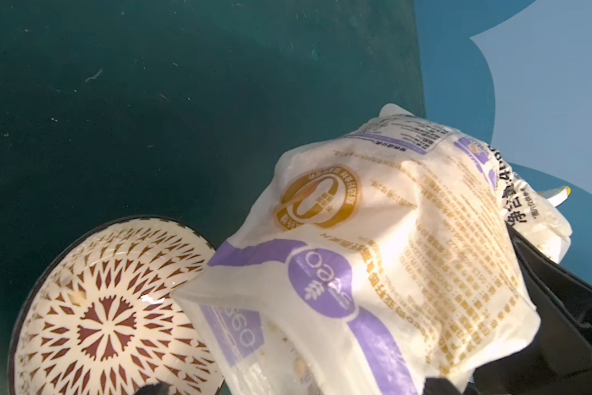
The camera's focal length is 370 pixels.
Is the gripper going to be short of the patterned bowl located at (103, 335) even after moving 3 cm in the direction it points?
A) No B) Yes
B
For alignment with the patterned bowl located at (103, 335), what lateral step should the arm take?
A) 10.8 cm left B) 10.8 cm right
A
